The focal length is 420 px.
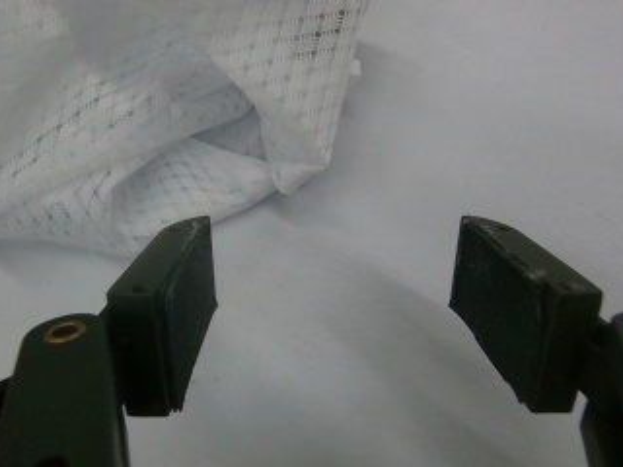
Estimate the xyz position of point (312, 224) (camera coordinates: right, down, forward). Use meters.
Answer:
(0.000, -0.003, 0.150)

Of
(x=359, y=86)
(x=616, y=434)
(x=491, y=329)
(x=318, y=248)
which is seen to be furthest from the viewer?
(x=359, y=86)

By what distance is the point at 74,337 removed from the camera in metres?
0.064

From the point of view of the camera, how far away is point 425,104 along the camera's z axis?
0.550 feet

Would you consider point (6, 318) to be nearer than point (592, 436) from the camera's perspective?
No

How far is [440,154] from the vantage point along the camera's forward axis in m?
0.155

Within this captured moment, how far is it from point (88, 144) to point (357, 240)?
9.6 centimetres

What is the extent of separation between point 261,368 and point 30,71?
0.395ft

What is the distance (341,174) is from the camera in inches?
6.21

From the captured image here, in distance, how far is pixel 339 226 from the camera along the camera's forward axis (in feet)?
0.485

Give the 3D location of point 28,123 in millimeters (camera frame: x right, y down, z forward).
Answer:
(-95, -37, 141)

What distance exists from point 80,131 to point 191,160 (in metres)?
0.040

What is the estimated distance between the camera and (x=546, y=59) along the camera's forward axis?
16.9 centimetres

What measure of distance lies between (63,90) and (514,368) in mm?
157

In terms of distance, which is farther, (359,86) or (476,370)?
(359,86)

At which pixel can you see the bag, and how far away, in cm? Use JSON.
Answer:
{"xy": [121, 127], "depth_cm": 14.3}

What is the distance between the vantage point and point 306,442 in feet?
0.387

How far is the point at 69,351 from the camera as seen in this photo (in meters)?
0.062
